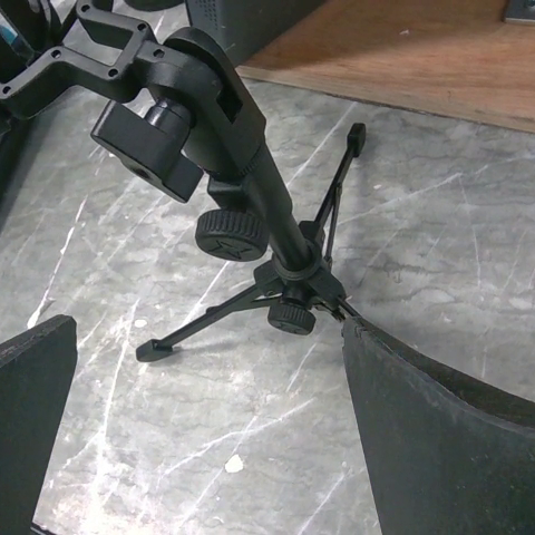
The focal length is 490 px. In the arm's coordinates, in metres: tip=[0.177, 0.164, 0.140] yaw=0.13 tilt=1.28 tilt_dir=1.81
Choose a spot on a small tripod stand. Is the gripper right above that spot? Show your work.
Small tripod stand: pixel (290, 292)
Where the gripper would land: (300, 388)
Gap right in the image: about 0.010 m (as if seen from straight overhead; perspective puts the point's pixel left of the landing spot)
Gap up in the image: about 0.034 m
Image right, in the arm's axes = (cos(yaw), sin(yaw)) = (cos(0.13), sin(0.13)) = (0.992, 0.130)
Image up, in the arm's axes = (-sin(yaw), cos(yaw)) = (-0.130, 0.992)
Move = gap right * image right + gap up * image up = 0.010 * (0.992, 0.130) + 0.034 * (-0.130, 0.992) = (0.005, 0.035) m
Target = tip + move = (0.177, 0.164) + (0.005, 0.035) = (0.182, 0.199) m
Length of the move = sqrt(0.005^2 + 0.035^2) = 0.035 m
Lined up (within 0.02 m)? 0.035 >= 0.02, so no
